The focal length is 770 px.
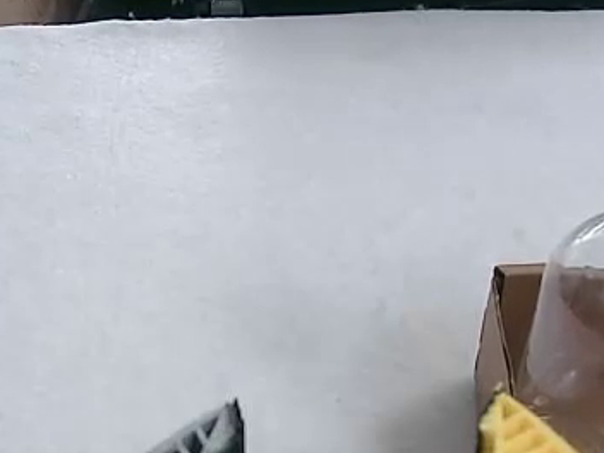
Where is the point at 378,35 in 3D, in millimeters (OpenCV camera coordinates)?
(42, -104, 432)

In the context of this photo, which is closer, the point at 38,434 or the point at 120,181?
the point at 38,434

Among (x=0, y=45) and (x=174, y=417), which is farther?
(x=0, y=45)

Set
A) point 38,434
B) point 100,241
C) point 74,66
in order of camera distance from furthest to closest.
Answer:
point 74,66, point 100,241, point 38,434

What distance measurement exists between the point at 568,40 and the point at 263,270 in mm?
229

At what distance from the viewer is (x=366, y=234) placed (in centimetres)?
31.6

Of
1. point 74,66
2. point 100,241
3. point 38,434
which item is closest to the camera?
point 38,434

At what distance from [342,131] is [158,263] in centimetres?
11.5

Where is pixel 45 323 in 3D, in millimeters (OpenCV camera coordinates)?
(-95, 36, 284)

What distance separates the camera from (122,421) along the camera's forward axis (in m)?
0.252

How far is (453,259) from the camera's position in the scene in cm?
30.5

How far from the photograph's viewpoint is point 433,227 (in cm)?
31.9

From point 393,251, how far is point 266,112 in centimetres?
11.1

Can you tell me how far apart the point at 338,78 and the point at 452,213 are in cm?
11.3

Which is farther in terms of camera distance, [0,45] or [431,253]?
[0,45]

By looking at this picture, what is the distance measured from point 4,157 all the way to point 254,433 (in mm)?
193

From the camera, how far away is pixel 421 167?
1.142 ft

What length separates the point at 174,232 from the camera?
0.319 meters

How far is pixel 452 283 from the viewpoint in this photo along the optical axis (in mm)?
295

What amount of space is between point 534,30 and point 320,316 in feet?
0.770

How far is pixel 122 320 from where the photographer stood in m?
0.284

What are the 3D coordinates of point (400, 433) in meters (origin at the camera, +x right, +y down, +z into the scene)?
(0.032, 0.067, 0.247)

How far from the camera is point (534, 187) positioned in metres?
0.336
